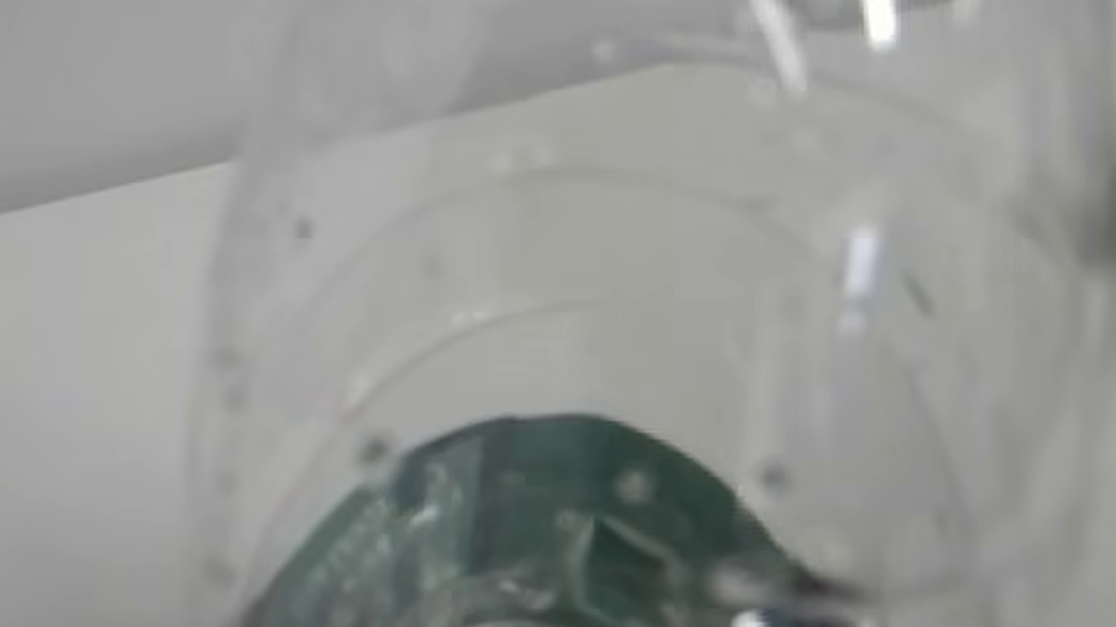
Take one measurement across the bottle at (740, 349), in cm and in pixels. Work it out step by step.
Physical span ≈ 22.9 cm
Edge pixels: (209, 349), (1112, 349)
Span in pixels = 1112 − 209 = 903 px
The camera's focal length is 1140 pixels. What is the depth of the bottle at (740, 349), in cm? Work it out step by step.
Depth = focal length × physical span / span in pixels = 1140 × 22.9 / 903 = 28.9 cm
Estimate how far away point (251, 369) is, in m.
0.241
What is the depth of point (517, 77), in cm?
39.4
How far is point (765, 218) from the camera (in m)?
0.338
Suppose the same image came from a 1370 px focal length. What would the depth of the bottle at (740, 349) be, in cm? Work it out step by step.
Depth = focal length × physical span / span in pixels = 1370 × 22.9 / 903 = 34.7 cm
